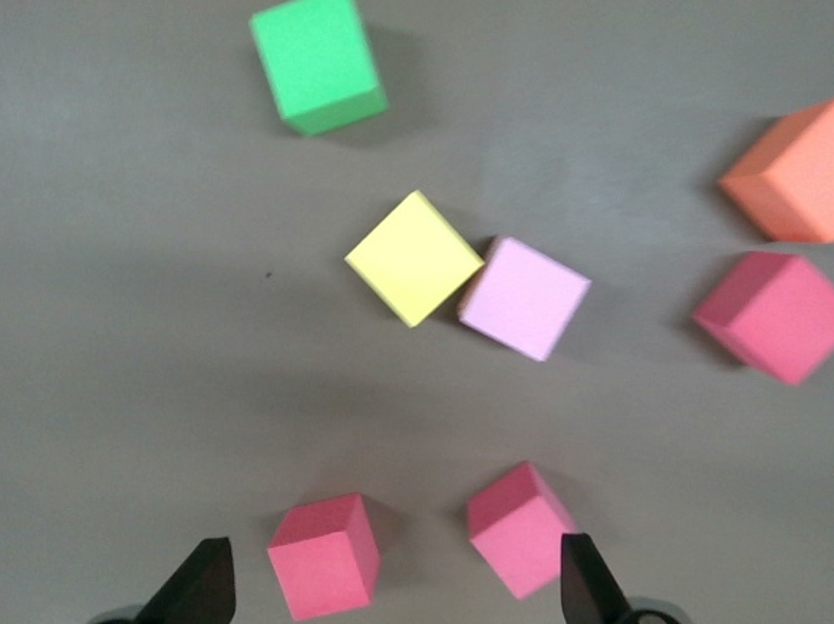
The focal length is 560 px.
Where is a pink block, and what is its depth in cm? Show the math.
Location: (323, 552)
Edges: (311, 504), (338, 611)
Span in the image = sqrt((338 - 311)^2 + (611 - 504)^2) = 110 px
Physical span ≈ 8.1 cm
Depth = focal length * physical span / span in the image = 560 * 8.1 / 110 = 41.2 cm
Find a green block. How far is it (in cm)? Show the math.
Location: (310, 39)
Edges: (269, 78), (368, 45)
Span in the image = sqrt((368 - 269)^2 + (78 - 45)^2) = 104 px
Physical span ≈ 6.3 cm
Depth = focal length * physical span / span in the image = 560 * 6.3 / 104 = 33.9 cm
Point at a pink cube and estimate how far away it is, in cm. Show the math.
Location: (777, 312)
Edges: (731, 272), (827, 358)
Span in the image = sqrt((827 - 731)^2 + (358 - 272)^2) = 129 px
Physical span ≈ 8.2 cm
Depth = focal length * physical span / span in the image = 560 * 8.2 / 129 = 35.6 cm
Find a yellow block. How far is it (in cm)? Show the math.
Location: (412, 258)
Edges: (380, 224), (449, 295)
Span in the image = sqrt((449 - 380)^2 + (295 - 224)^2) = 99 px
Physical span ≈ 6.2 cm
Depth = focal length * physical span / span in the image = 560 * 6.2 / 99 = 35.1 cm
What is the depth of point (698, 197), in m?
0.392
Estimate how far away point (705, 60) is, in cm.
37.5
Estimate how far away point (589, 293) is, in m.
0.407
